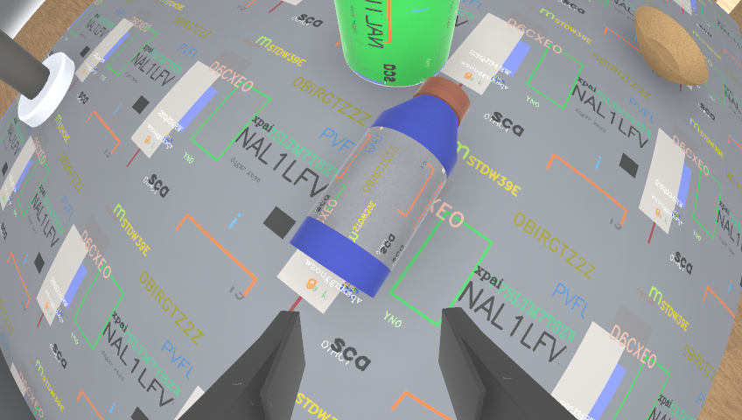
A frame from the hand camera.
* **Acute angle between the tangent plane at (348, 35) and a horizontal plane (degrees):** 90
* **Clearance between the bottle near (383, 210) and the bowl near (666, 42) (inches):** 7.5
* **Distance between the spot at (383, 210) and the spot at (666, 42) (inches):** 13.4
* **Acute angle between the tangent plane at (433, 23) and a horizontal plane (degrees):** 90
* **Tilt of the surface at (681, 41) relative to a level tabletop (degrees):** 55
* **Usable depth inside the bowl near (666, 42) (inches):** 1.0
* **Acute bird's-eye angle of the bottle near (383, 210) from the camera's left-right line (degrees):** 57
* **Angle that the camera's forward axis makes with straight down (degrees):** 16
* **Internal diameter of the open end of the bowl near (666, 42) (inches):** 3.5
